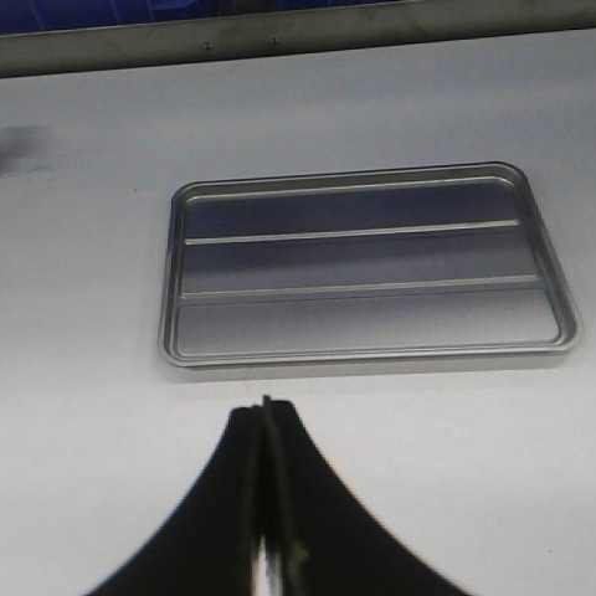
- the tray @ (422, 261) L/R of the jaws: right
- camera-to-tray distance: 372 mm
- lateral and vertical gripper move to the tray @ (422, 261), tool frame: right by 102 mm, then down by 46 mm
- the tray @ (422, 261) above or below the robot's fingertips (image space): above
